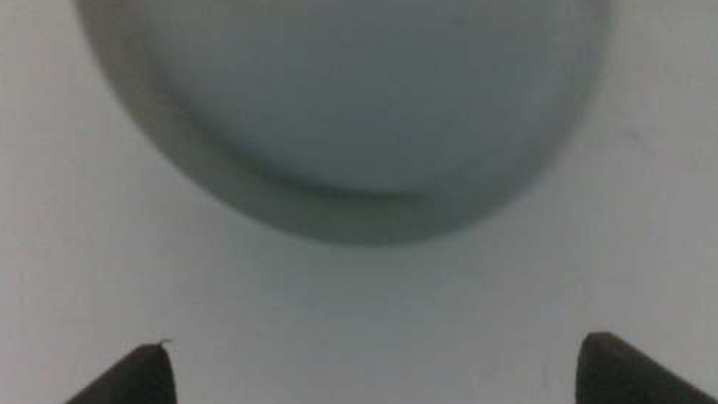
Q1. How far from the camera would you say the light grey-blue bowl seen at column 346, row 76 is?
(A) 0.241 metres
(B) 0.513 metres
A1. A

Q2. Checking: how far is the surface at column 176, row 297 from my camera right now?
(A) 0.687 metres
(B) 0.394 metres
(C) 0.226 metres
A2. C

Q3. distance the light grey-blue bowl seen at column 346, row 76 and the surface at column 349, row 95
Report lengths in m.
A3. 0.007 metres

